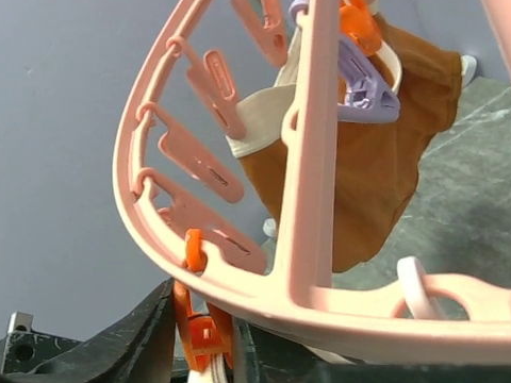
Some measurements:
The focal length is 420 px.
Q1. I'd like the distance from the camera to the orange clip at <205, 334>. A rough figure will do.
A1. 14 cm

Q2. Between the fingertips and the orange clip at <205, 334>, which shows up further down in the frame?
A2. the orange clip at <205, 334>

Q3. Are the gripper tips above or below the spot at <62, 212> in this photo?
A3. below

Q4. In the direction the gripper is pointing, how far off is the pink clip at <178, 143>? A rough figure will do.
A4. 9 cm

